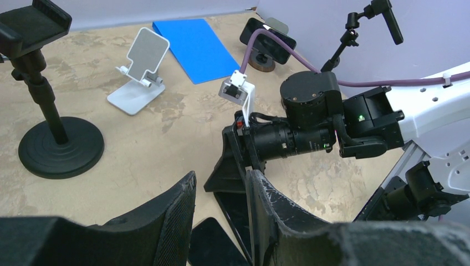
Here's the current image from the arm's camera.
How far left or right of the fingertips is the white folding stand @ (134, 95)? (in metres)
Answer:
0.205 m left.
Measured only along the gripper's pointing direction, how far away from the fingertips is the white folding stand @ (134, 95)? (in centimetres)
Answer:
30.5 cm.
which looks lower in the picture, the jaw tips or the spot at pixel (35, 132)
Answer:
The jaw tips.
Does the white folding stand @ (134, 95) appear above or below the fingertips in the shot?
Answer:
Above.
